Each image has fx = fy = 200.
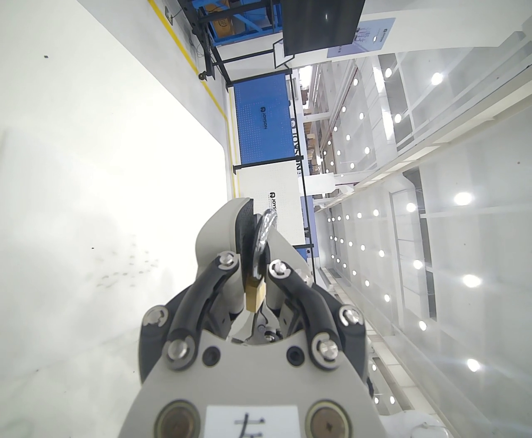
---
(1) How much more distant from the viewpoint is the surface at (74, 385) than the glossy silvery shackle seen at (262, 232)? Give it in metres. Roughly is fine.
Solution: Around 0.06 m deeper.
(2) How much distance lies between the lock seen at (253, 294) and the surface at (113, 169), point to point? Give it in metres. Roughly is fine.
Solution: About 0.25 m, straight-line.
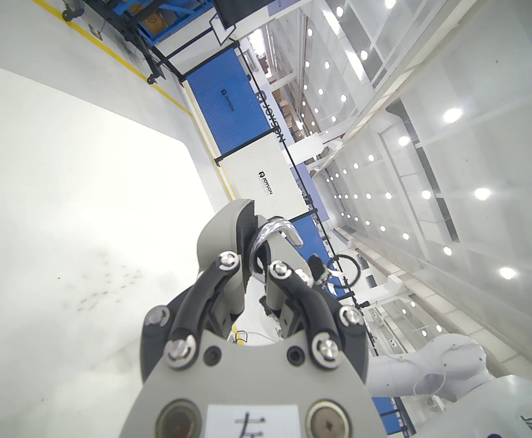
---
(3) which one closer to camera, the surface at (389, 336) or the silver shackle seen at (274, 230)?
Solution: The silver shackle seen at (274, 230), by the look of it.
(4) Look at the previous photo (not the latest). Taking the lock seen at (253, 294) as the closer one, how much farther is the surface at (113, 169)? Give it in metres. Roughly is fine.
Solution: Around 0.13 m, I think.
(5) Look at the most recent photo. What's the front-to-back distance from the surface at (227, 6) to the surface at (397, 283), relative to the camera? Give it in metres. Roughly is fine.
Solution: Depth difference is 3.23 m.
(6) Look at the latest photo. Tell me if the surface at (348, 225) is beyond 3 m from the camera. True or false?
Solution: True.
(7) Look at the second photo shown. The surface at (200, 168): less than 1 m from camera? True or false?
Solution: False.
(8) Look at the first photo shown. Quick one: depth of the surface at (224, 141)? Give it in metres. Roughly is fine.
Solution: Roughly 2.90 m.
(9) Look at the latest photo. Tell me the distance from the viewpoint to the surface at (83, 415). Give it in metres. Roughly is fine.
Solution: It's roughly 0.18 m from the lens.
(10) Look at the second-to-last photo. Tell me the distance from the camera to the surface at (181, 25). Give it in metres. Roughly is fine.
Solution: The surface at (181, 25) sits about 1.82 m away.
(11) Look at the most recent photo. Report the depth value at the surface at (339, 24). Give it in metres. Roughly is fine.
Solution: Looks like 3.91 m.
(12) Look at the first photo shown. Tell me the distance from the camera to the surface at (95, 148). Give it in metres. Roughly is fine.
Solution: The depth is 0.23 m.
